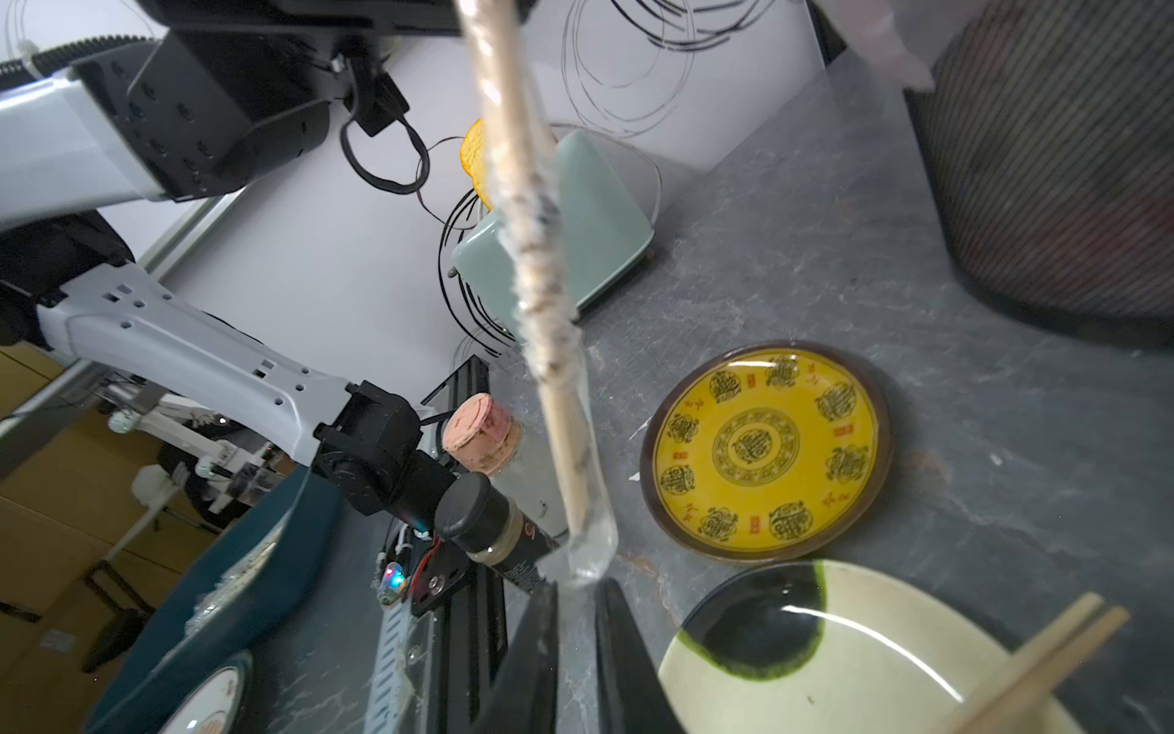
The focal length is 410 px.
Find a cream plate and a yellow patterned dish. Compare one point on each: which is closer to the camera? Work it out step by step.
Cream plate: pixel (813, 648), depth ~ 18.2 cm
Yellow patterned dish: pixel (768, 441), depth ~ 25.9 cm
Comparison: 18.2 < 25.9
Answer: cream plate
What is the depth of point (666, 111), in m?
0.616
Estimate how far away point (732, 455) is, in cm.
26.8
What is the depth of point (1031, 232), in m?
0.179
